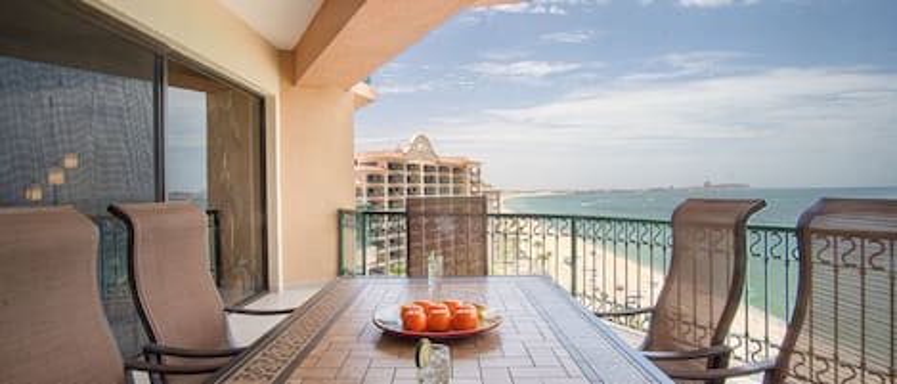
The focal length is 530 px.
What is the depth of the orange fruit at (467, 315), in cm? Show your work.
Edge pixels: (452, 317), (479, 317)
Real size ≈ 7.3 cm
Size in pixels = 479 − 452 = 27 px
Depth = focal length × real size ÷ size in pixels = 530 × 7.3 ÷ 27 = 143.3 cm
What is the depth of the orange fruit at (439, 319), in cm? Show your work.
Edge pixels: (439, 303), (439, 332)
Real size ≈ 7.6 cm
Size in pixels = 332 − 303 = 29 px
Depth = focal length × real size ÷ size in pixels = 530 × 7.6 ÷ 29 = 138.9 cm
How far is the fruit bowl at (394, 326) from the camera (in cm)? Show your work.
Edge pixels: (371, 320), (501, 323)
Real size ≈ 36.4 cm
Size in pixels = √((501 − 371)² + (323 − 320)²) = 130 px
Depth = focal length × real size ÷ size in pixels = 530 × 36.4 ÷ 130 = 148.4 cm
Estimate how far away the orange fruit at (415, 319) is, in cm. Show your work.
Edge pixels: (414, 304), (414, 332)
Real size ≈ 7.5 cm
Size in pixels = 332 − 304 = 28 px
Depth = focal length × real size ÷ size in pixels = 530 × 7.5 ÷ 28 = 142.0 cm
